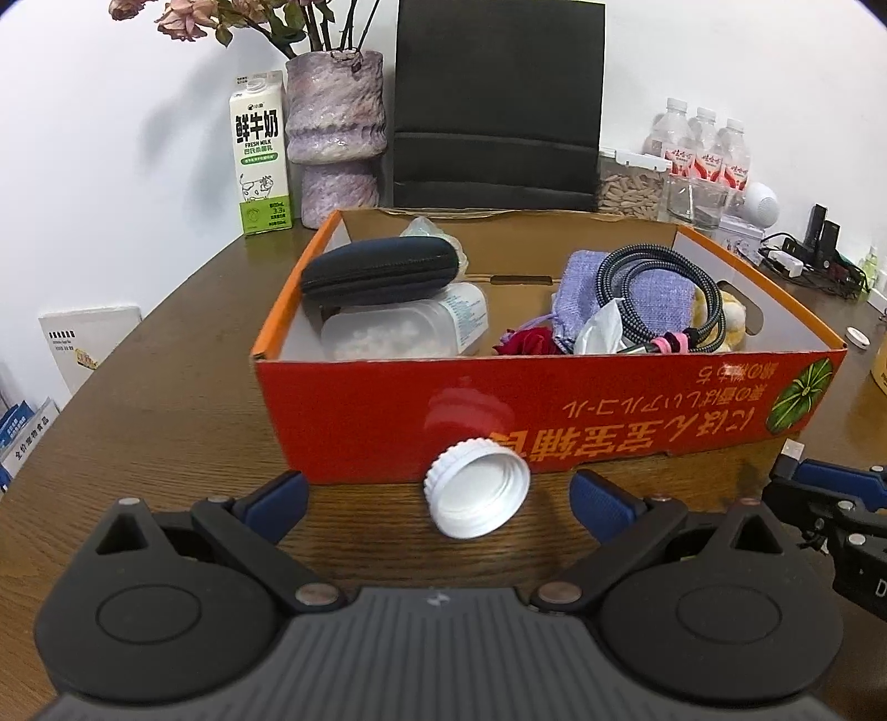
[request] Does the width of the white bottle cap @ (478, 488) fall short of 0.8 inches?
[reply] No.
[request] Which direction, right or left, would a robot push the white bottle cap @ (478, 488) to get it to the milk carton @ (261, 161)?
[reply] Left.
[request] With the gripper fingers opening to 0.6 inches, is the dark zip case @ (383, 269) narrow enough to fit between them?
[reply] No.
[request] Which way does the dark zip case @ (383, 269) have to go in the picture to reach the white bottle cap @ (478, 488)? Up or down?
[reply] Down.
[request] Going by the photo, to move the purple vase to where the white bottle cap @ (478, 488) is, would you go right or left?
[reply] Right.
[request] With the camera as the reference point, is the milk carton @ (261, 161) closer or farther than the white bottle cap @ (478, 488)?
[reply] Farther.
